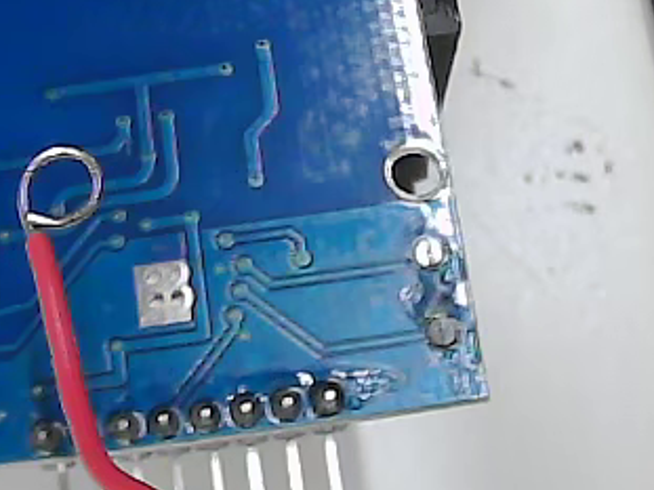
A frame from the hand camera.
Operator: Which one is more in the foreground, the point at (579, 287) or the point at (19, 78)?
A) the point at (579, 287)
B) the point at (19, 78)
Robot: B) the point at (19, 78)
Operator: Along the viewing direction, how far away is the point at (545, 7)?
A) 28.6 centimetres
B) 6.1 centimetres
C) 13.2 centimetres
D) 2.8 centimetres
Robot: A) 28.6 centimetres
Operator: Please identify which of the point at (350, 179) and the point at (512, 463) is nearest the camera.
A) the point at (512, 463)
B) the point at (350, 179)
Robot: B) the point at (350, 179)
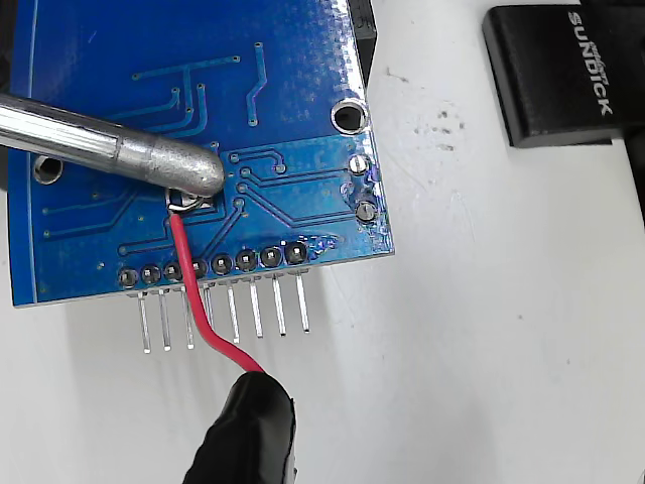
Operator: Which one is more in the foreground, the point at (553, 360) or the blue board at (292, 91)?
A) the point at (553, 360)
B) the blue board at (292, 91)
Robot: B) the blue board at (292, 91)
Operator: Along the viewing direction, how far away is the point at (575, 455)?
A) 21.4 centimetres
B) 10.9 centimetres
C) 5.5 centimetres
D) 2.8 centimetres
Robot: A) 21.4 centimetres
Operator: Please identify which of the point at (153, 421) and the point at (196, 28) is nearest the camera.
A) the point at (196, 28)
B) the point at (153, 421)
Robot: A) the point at (196, 28)
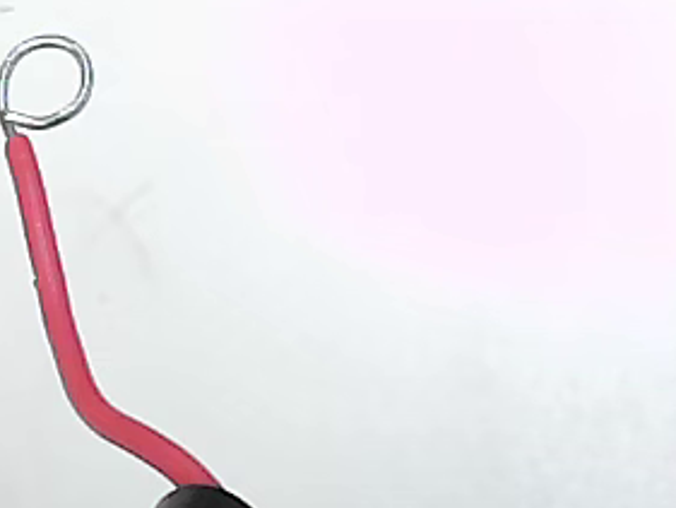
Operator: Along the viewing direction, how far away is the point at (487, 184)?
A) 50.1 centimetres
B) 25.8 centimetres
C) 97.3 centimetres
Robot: B) 25.8 centimetres
